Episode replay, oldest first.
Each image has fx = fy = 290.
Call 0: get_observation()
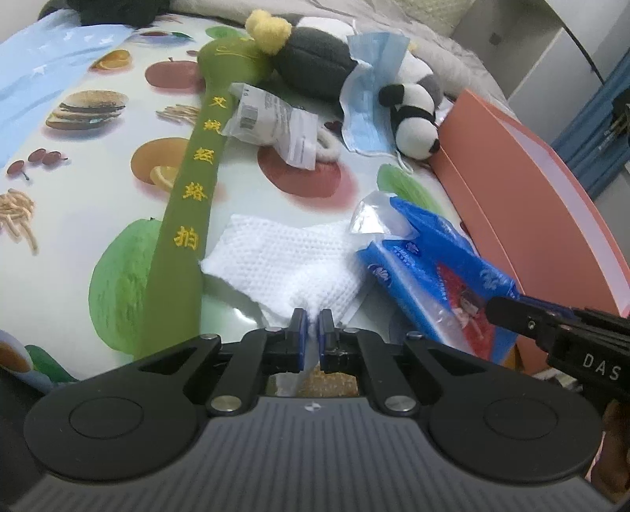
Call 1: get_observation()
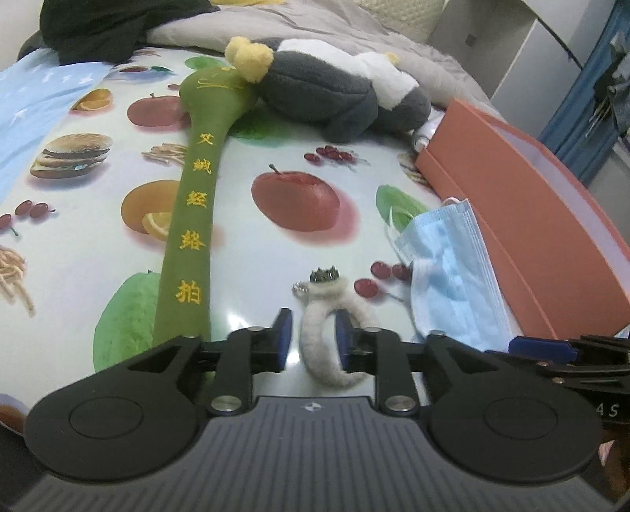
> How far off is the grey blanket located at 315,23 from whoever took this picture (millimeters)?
690 mm
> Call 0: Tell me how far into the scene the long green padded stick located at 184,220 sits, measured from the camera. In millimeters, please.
170 mm
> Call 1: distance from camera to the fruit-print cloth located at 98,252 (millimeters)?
171 mm
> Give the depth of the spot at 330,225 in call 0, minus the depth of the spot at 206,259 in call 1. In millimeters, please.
38 mm
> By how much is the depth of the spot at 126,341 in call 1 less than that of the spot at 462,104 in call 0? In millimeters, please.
183 mm
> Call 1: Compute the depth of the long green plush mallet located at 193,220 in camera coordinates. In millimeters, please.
185 mm
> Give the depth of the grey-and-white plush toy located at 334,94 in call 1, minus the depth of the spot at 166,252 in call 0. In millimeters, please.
156 mm
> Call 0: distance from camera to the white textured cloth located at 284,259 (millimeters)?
183 mm
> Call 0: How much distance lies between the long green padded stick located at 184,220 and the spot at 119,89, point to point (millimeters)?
244 mm
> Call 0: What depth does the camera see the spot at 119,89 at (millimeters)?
255 mm
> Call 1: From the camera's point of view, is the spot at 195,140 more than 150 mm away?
Yes
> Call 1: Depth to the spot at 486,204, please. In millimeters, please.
299 mm
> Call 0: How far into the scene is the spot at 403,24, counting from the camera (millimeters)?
788 mm
